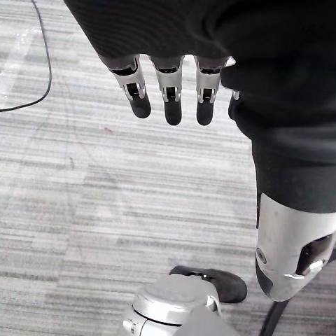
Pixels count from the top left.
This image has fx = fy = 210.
depth reading for the floor seen at 69,210: 0.580 m
depth reading for the spot at 296,123: 0.058 m
depth reading for the spot at 291,280: 0.104 m
depth reading for the spot at 104,83: 0.694 m
depth reading for the spot at 53,205: 0.585 m
